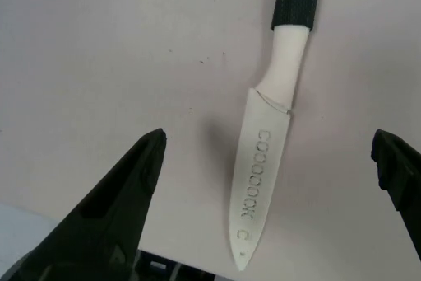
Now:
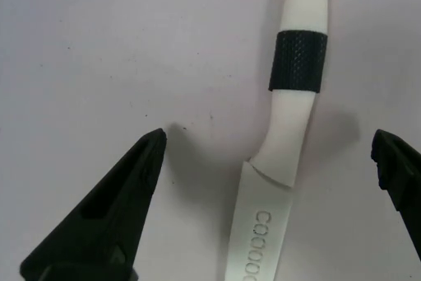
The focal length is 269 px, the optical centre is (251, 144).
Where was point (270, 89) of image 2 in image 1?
[272, 28]
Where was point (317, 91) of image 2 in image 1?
[311, 28]
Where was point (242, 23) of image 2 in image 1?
out of view
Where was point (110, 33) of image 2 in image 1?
out of view
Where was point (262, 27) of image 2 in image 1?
out of view
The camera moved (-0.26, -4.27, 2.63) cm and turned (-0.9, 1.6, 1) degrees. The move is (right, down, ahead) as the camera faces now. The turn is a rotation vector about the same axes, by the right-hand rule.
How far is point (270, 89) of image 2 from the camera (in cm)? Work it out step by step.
Same point in image 1: (272, 28)
Lens distortion: small
Without the rotation = (272, 28) rotated by (0.9, -1.6, -1) degrees = (263, 23)
Shift in y = 23 - 89 = -66 px
Pixels from centre = 23 - 144 = -121 px
Depth = (focal length * move down - pixels from centre * move ahead) / shift = (269 * (-4.27) - (-121) * 2.63) / (-66) = (-1148.63 - (-318.23)) / (-66) = -830.4 / (-66) = 12.6 cm
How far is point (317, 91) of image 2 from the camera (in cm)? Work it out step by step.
Same point in image 1: (311, 28)
Lens distortion: small
Without the rotation = (311, 28) rotated by (0.9, -1.6, -1) degrees = (301, 23)
Shift in y = 23 - 91 = -68 px
Pixels from centre = 23 - 144 = -121 px
Depth = (focal length * move down - pixels from centre * move ahead) / shift = (269 * (-4.27) - (-121) * 2.63) / (-68) = (-1148.63 - (-318.23)) / (-68) = -830.4 / (-68) = 12.2 cm
